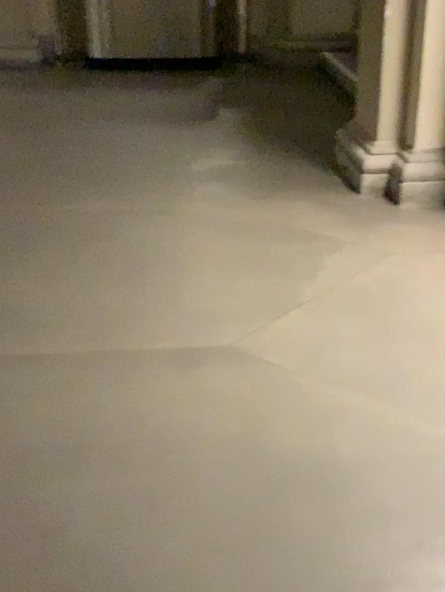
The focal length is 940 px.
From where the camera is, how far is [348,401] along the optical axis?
2845mm

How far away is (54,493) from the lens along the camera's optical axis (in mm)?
2410

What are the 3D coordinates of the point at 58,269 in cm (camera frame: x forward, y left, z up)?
(387, 66, 10)

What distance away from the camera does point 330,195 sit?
485cm

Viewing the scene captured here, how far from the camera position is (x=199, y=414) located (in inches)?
110

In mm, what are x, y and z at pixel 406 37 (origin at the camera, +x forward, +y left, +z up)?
(4687, -903, 1271)

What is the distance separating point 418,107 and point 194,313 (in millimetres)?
1883

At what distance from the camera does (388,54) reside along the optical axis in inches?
188

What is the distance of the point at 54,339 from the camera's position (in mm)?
3264

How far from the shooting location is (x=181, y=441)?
2.64m

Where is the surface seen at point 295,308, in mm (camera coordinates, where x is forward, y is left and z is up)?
(3511, -274, -50)

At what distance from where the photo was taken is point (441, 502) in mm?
2347

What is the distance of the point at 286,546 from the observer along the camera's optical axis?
2.20 meters
